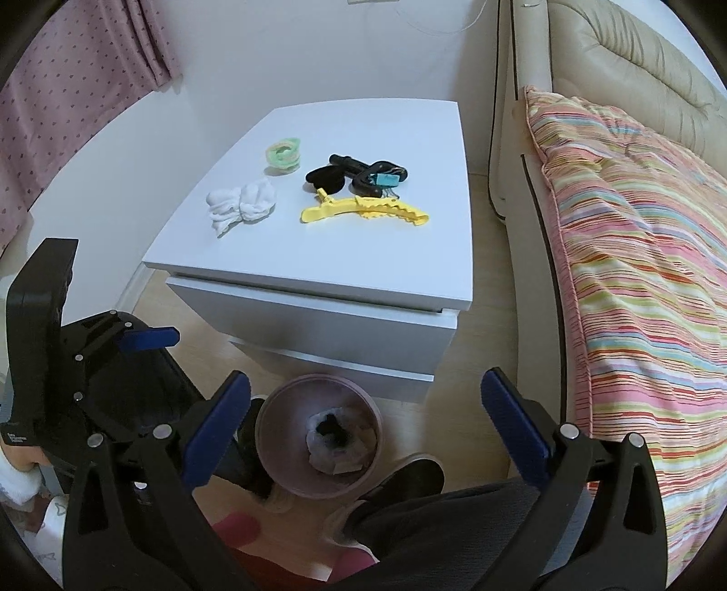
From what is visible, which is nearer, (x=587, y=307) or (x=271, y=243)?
(x=271, y=243)

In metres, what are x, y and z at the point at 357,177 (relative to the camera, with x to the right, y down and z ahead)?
(-0.006, -0.110, 0.248)

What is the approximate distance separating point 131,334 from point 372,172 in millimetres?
259

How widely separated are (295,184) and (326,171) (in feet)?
0.135

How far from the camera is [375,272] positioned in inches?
7.91

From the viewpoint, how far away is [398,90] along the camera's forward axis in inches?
31.37

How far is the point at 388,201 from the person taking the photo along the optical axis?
22.2cm

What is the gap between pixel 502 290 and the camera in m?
0.707

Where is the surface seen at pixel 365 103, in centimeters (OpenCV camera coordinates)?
(0.3, -32.1, 39.1)

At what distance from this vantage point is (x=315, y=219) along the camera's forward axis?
238 mm

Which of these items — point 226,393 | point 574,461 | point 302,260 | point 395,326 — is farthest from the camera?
point 395,326

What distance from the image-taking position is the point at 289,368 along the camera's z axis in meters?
0.506

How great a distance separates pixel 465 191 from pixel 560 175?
310mm

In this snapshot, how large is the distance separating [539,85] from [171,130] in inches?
54.08

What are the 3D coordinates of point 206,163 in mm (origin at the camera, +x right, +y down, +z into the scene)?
(-791, -661, 1138)

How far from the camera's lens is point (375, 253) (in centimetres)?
21.0

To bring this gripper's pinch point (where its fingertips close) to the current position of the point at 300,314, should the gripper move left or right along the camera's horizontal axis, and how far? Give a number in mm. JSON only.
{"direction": "left", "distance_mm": 64}

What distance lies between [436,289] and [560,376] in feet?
0.839

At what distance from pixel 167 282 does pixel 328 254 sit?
0.235 metres

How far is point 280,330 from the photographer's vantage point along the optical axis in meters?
0.326

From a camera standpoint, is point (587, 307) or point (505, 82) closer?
point (587, 307)

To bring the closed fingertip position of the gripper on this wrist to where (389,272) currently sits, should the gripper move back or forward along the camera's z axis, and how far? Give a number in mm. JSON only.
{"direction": "forward", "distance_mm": 70}

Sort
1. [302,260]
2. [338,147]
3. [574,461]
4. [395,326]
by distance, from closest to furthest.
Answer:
[574,461]
[302,260]
[395,326]
[338,147]

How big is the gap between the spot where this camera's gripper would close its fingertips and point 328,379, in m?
0.332

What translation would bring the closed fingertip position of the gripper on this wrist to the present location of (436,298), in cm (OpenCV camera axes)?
(4.8, -3.4, 5.7)

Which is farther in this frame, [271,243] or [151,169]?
[151,169]

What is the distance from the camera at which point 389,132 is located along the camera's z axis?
318 millimetres
